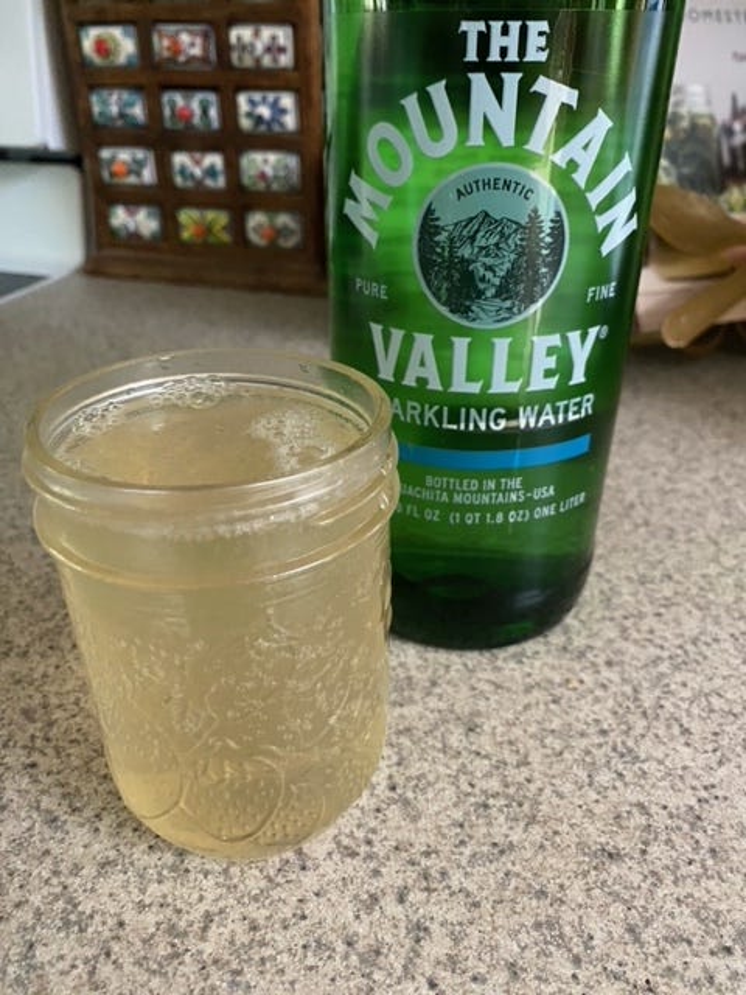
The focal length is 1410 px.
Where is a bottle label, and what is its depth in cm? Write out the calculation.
Location: (493, 252)
Opposite edges: (488, 551), (498, 19)
Span in the image = √((498 - 488)² + (551 - 19)²) = 532 px
Actual span ≈ 12.2 cm
Distance from the camera = focal length · actual span / span in the image = 1410 · 12.2 / 532 = 32.3 cm
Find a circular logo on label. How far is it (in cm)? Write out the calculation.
Location: (490, 244)
Opposite edges: (459, 322), (521, 168)
Span in the image = √((521 - 459)² + (322 - 168)²) = 166 px
Actual span ≈ 3.7 cm
Distance from the camera = focal length · actual span / span in the image = 1410 · 3.7 / 166 = 31.4 cm
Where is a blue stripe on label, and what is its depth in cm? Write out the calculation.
Location: (495, 456)
Opposite edges: (401, 459), (589, 450)
Span in the image = √((589 - 401)² + (459 - 450)²) = 188 px
Actual span ≈ 4.6 cm
Distance from the camera = focal length · actual span / span in the image = 1410 · 4.6 / 188 = 34.5 cm
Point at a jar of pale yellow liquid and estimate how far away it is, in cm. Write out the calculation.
Location: (224, 583)
Opposite edges: (191, 355), (266, 854)
Span in the image = √((266 - 191)² + (854 - 355)²) = 505 px
Actual span ≈ 10.4 cm
Distance from the camera = focal length · actual span / span in the image = 1410 · 10.4 / 505 = 29.0 cm
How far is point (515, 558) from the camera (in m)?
0.354
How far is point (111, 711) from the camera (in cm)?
29.6
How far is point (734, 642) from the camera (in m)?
0.368
